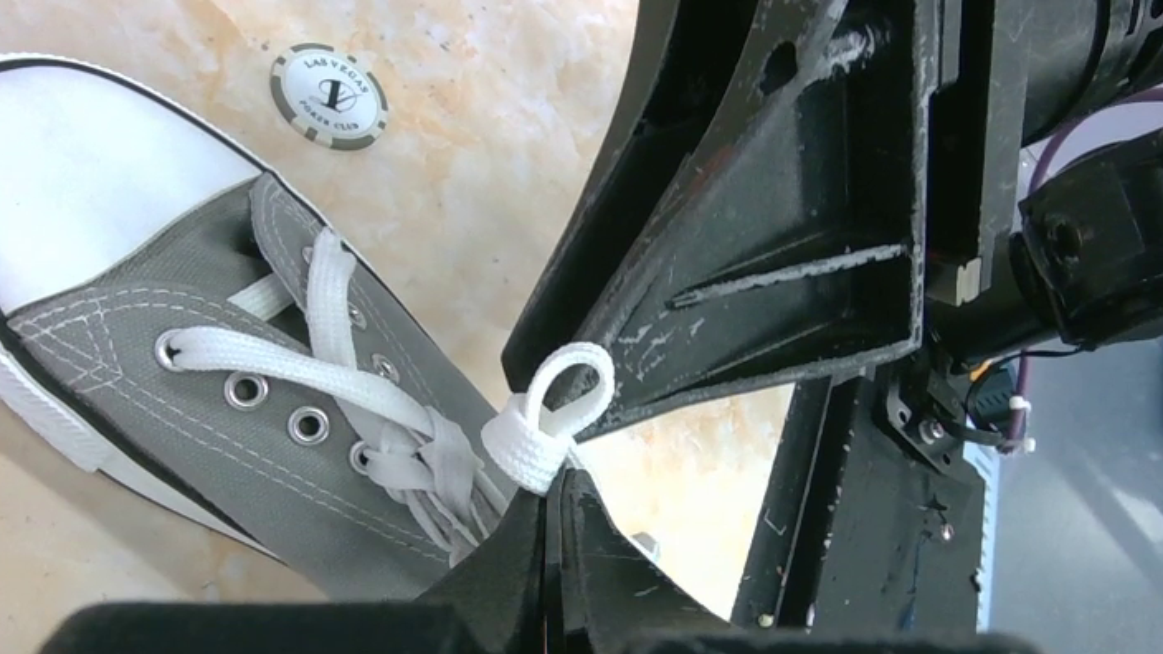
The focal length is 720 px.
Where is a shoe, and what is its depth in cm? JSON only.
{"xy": [164, 309], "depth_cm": 15.3}
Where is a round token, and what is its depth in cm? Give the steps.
Location: (329, 98)
Endpoints: (282, 55), (375, 139)
Span in pixels = √((375 - 282)² + (139 - 55)²) = 125 px
Actual span ≈ 4.0 cm
Depth = focal length × actual span / span in pixels = 720 × 4.0 / 125 = 23.0 cm
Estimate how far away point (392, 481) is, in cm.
16.2
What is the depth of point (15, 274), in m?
0.147
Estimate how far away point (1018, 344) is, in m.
0.382
